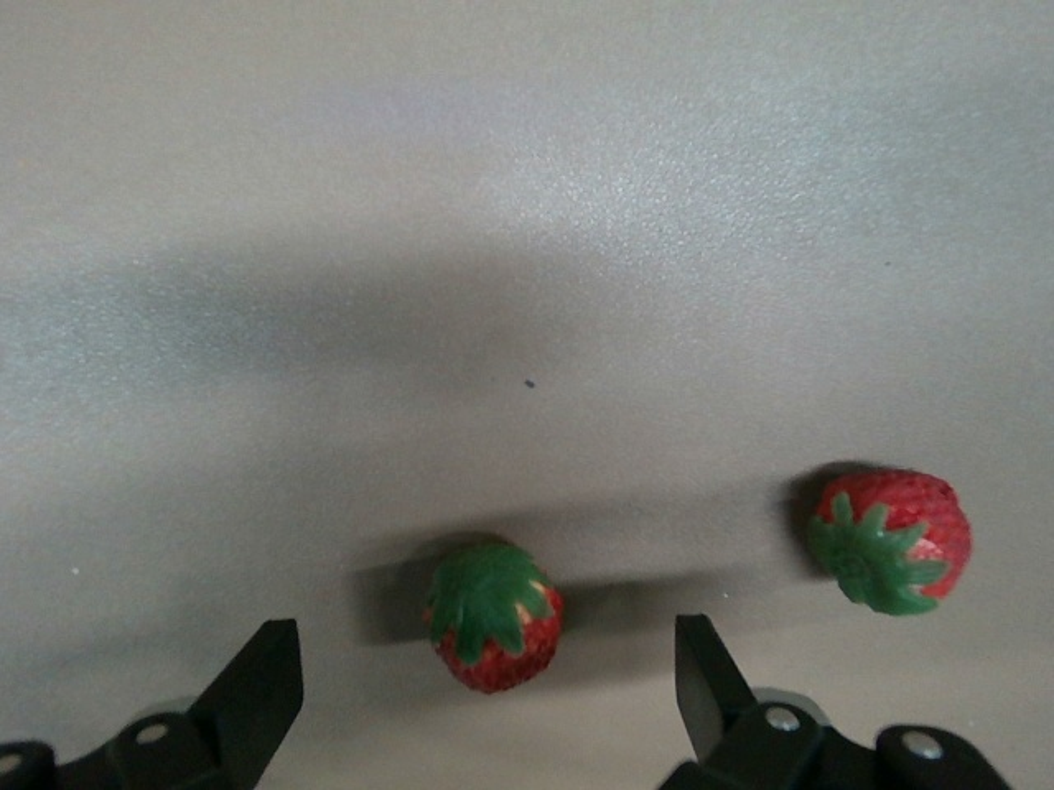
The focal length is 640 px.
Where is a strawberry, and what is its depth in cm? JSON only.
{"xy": [891, 527], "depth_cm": 13.2}
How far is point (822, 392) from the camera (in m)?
0.151
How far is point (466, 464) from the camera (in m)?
0.154
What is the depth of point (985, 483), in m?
0.157
